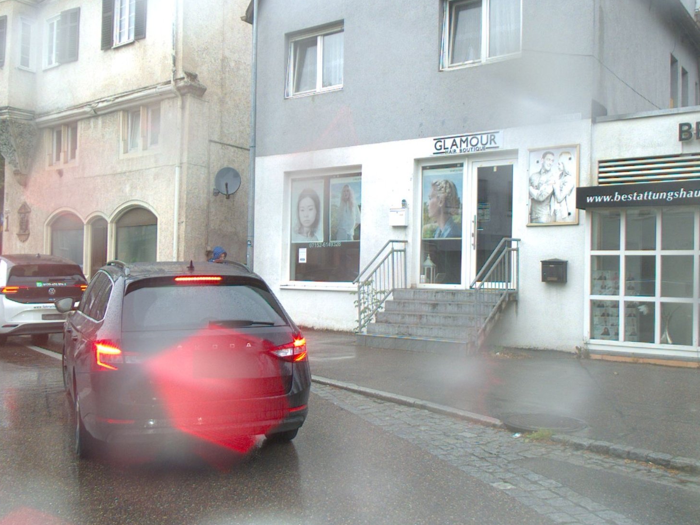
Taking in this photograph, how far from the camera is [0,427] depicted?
12697 mm

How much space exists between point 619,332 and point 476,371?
3.23 meters

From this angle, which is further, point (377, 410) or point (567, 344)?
point (567, 344)

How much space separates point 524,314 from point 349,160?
15.7 feet

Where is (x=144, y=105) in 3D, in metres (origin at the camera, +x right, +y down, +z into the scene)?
(-5.47, -3.98, 20.31)

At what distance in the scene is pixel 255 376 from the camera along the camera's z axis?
17.7 feet

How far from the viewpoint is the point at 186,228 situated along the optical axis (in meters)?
19.0

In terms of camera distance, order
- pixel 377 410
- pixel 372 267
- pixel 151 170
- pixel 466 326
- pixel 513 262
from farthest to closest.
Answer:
1. pixel 151 170
2. pixel 372 267
3. pixel 513 262
4. pixel 466 326
5. pixel 377 410

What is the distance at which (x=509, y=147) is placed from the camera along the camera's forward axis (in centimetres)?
1363

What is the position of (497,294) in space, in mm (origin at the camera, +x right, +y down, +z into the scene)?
(2453, 508, 12991)

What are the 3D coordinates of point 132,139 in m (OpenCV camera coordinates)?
(-5.97, -3.20, 20.98)

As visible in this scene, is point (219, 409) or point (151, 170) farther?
point (151, 170)

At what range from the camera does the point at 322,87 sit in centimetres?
1654

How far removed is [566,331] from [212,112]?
10.9 m

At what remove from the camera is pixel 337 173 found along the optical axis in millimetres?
16123

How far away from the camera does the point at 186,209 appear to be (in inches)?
750

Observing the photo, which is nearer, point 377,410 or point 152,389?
point 152,389

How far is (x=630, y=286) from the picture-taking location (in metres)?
12.6

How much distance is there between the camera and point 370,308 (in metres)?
15.3

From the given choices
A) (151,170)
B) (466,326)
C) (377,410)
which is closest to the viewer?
(377,410)

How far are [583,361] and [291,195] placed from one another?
7616 millimetres

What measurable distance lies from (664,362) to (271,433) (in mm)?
8144

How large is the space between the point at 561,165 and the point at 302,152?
18.9 feet
